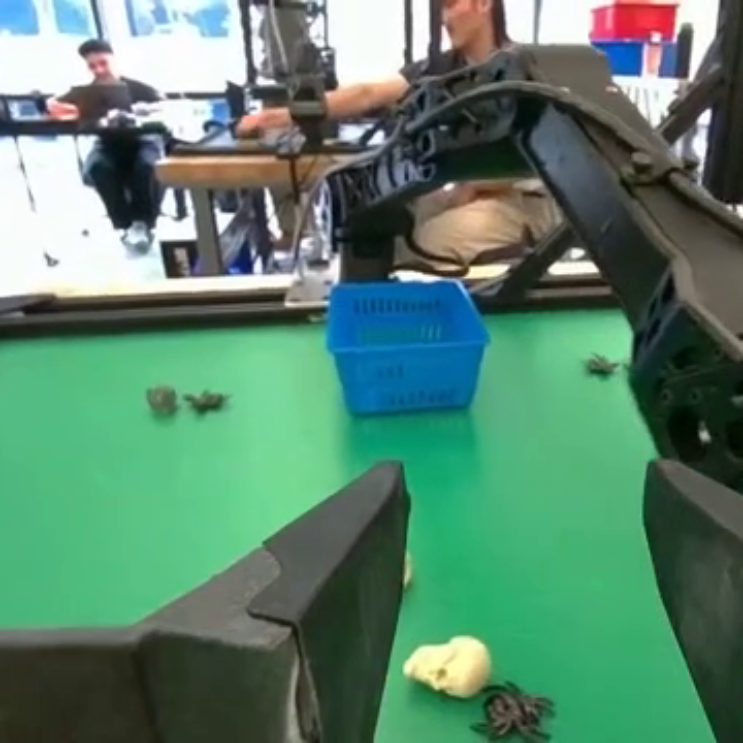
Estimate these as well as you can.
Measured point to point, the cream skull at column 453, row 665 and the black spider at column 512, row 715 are 3 cm apart.
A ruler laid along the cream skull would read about 4 cm.
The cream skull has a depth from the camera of 27 cm.
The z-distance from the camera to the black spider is 26 cm.
